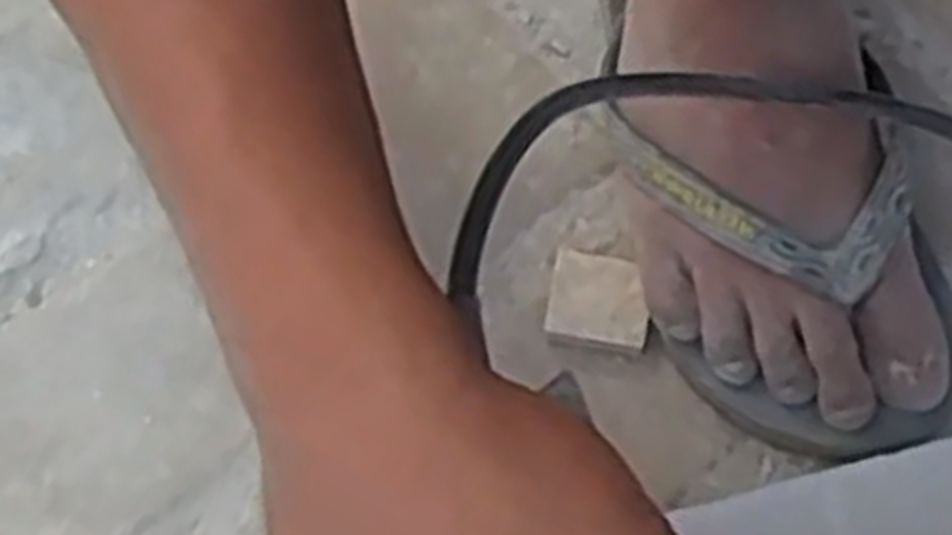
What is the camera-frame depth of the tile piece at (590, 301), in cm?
50.1
